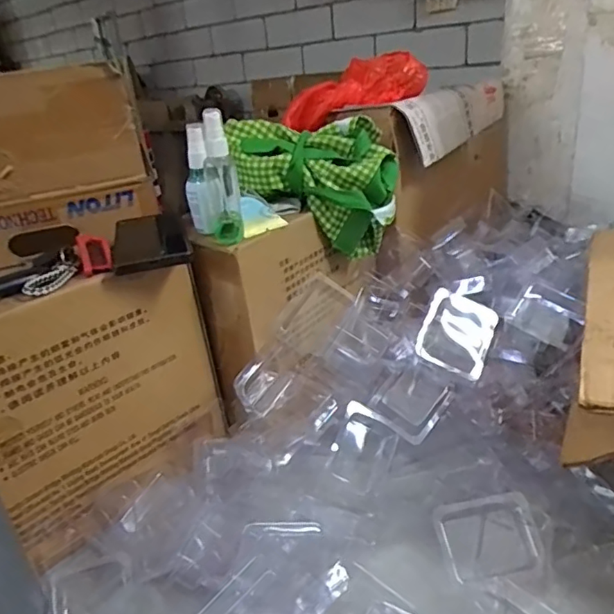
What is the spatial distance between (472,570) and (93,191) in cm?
64.9

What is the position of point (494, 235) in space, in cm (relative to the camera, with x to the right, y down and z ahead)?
(27.4, -10.5, 79.7)

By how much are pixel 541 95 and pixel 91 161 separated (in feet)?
2.404

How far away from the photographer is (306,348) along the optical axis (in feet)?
2.369

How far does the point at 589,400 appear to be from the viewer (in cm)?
42.4

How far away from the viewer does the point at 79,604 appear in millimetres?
513

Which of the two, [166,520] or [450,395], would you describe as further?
[450,395]

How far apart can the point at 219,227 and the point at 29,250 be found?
1.051 ft

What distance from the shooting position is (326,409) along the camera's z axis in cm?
61.8

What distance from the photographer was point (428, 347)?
1.985 feet

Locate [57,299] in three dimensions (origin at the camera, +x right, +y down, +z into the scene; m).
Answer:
(-0.235, -0.007, 0.514)

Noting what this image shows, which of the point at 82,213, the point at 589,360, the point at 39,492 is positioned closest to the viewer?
the point at 589,360

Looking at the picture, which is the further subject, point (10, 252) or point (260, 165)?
point (10, 252)

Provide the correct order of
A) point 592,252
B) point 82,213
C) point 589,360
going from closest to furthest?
point 589,360 < point 592,252 < point 82,213

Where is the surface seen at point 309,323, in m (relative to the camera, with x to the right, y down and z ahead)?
(0.003, 0.022, 0.720)

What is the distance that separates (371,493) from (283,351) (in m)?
0.197

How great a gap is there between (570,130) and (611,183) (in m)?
0.113

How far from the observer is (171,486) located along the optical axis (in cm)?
57.5

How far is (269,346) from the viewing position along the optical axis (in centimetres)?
65.1

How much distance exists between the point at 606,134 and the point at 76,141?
0.799 metres

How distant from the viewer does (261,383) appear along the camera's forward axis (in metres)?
0.654

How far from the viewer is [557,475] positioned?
23.60 inches

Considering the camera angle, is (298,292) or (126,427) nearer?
(126,427)
